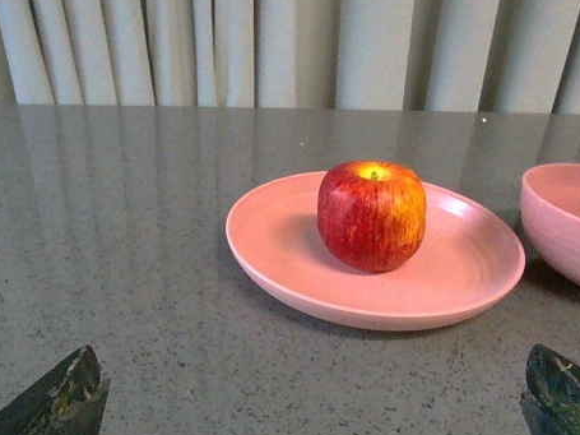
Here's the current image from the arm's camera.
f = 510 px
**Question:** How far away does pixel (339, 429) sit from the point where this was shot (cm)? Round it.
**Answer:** about 23 cm

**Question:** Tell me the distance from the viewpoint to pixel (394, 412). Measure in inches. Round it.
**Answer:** about 10 in

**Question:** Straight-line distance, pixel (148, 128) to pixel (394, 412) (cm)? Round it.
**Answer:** about 51 cm

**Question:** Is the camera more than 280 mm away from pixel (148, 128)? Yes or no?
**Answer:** yes

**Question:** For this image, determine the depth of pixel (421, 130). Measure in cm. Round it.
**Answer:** about 68 cm

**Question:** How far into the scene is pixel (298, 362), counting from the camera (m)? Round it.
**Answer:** about 0.27 m

